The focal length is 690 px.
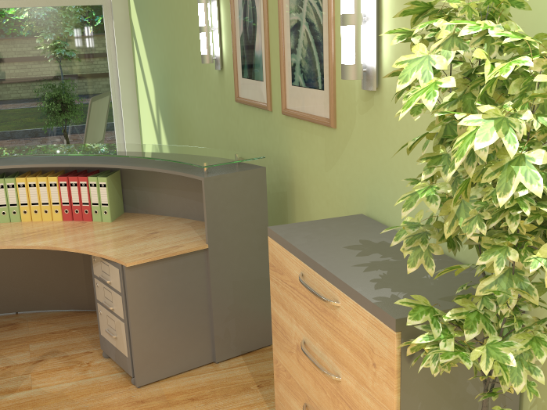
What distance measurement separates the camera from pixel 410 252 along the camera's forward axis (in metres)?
1.88

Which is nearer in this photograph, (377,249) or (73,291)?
(377,249)

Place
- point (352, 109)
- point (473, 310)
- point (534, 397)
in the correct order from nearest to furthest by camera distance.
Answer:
point (473, 310)
point (534, 397)
point (352, 109)

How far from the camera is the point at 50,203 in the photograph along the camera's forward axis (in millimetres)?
4315

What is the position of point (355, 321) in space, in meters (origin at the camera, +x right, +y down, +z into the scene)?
(0.27, 0.39, 2.29)

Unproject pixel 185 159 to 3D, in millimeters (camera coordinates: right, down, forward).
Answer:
(-486, -253, 3846)

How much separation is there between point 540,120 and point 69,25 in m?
8.15

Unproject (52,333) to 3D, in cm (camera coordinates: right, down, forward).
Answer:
(-141, 82, 438)

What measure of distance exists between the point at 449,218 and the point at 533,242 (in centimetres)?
20

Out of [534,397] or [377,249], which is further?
[377,249]

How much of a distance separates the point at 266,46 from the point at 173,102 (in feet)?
9.61

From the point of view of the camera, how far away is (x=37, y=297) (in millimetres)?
4721

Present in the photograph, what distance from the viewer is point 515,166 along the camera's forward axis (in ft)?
4.48

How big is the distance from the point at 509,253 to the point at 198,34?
14.8 ft

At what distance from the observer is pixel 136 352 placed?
360 centimetres

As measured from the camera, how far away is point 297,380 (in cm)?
291

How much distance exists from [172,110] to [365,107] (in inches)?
165

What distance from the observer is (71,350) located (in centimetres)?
413

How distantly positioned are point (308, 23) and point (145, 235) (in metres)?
1.47

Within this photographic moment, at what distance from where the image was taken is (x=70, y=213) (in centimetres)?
430

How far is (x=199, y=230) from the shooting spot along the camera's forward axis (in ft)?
13.1

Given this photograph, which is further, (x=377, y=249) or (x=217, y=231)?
(x=217, y=231)

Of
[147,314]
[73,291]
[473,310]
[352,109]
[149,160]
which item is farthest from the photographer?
[73,291]
